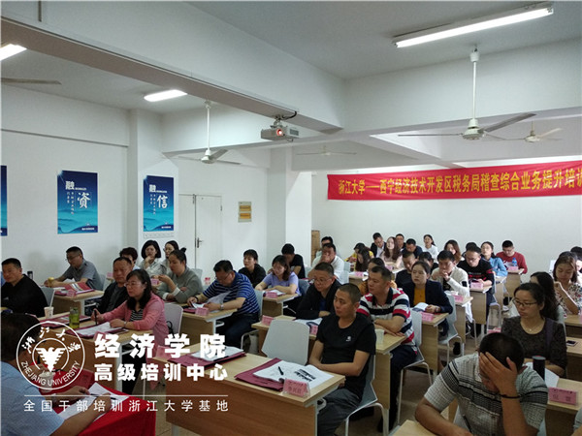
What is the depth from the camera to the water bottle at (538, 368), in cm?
235.0
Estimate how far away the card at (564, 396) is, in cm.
213.9
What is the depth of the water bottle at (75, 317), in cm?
365.5
